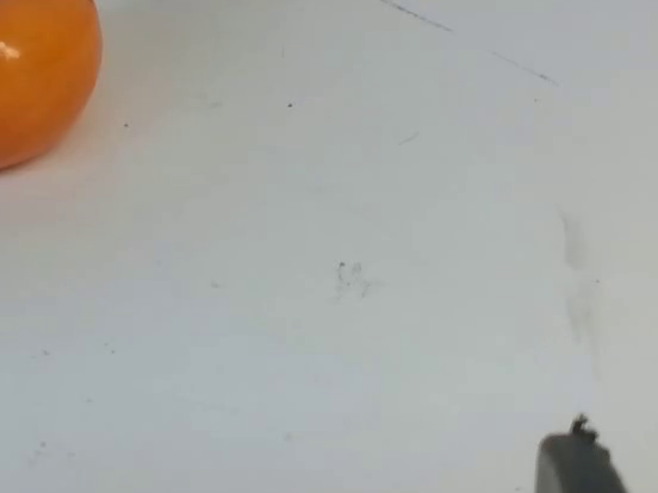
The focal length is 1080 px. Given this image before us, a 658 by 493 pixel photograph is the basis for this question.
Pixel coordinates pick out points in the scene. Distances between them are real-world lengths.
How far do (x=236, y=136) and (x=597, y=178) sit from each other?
0.390 feet

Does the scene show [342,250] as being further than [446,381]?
Yes

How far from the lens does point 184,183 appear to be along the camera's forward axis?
350mm

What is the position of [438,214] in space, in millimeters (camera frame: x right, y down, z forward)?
(33, -10, 334)

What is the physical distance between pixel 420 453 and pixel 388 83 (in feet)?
0.531

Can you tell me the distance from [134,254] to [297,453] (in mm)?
91

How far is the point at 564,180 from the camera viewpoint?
0.344 m

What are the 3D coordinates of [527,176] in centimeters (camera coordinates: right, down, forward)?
(6.3, -2.2, 34.6)

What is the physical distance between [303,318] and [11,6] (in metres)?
0.132

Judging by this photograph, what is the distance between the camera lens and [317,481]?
263 mm

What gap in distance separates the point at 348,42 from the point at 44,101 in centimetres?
12.7

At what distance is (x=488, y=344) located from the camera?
0.294 meters

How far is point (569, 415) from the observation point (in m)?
0.276

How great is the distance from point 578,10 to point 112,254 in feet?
0.679

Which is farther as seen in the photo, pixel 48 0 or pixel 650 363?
pixel 48 0

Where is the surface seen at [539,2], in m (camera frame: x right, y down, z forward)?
(0.081, -0.094, 0.424)

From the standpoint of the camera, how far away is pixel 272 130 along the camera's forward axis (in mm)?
370

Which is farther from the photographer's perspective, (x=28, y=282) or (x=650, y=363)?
(x=28, y=282)

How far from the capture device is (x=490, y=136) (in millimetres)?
362

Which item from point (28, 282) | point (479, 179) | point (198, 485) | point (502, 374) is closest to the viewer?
point (198, 485)

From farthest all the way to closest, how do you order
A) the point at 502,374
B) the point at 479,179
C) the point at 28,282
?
the point at 479,179
the point at 28,282
the point at 502,374

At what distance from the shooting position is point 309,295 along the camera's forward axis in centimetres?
31.0

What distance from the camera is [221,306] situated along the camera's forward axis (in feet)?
1.009
